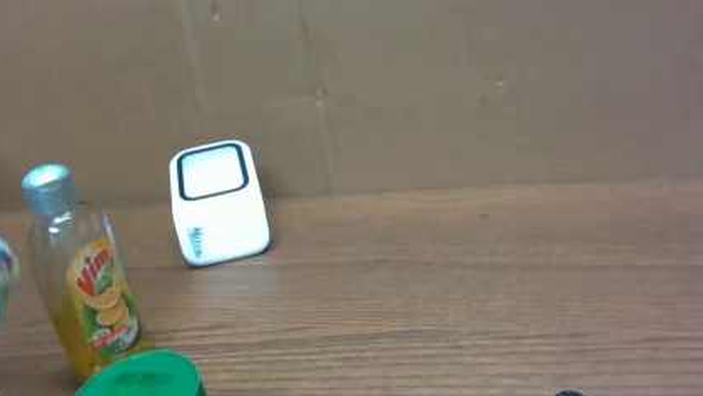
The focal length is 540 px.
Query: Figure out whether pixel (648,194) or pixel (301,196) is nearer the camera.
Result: pixel (648,194)
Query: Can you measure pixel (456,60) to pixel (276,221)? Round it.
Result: approximately 0.25 m
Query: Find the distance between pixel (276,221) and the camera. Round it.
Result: approximately 0.61 m
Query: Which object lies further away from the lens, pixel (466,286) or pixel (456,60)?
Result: pixel (456,60)
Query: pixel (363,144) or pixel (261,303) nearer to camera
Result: pixel (261,303)
